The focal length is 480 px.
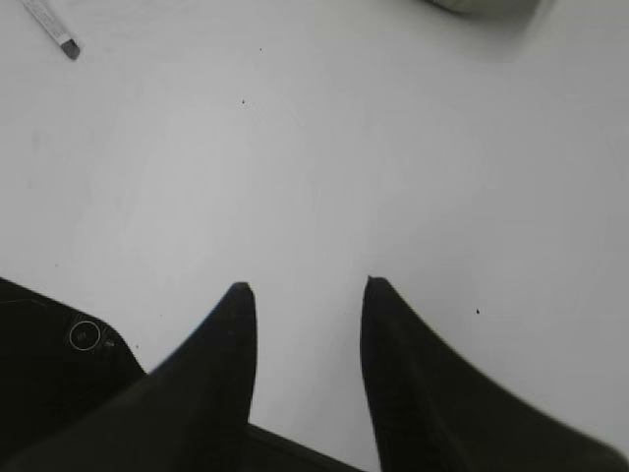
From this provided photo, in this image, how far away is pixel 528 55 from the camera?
0.397m

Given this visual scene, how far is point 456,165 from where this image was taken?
37.7 cm

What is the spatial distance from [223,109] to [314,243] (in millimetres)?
120

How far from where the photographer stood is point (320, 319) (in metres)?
0.348

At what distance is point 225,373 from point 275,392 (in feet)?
0.899

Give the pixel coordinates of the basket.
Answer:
(454,3)

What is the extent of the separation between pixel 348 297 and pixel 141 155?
0.593 feet

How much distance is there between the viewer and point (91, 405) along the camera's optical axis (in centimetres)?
32.0

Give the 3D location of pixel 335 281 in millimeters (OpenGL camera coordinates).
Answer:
(14, -47, -352)

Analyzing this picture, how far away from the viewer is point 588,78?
0.401 m

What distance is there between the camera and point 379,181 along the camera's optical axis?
36.7 cm

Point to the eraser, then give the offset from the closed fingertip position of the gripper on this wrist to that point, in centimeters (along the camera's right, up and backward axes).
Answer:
(54, 30), offset (-18.6, 15.8, -22.5)

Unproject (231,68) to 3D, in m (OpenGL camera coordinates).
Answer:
(-0.064, 0.111, -0.362)

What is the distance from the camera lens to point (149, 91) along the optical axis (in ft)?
1.155

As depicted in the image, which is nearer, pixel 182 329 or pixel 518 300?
pixel 182 329

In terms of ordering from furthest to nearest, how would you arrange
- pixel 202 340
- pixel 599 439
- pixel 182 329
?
pixel 599 439 → pixel 182 329 → pixel 202 340

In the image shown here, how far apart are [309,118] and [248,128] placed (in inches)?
1.83

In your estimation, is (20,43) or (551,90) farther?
(551,90)

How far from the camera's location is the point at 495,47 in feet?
1.291
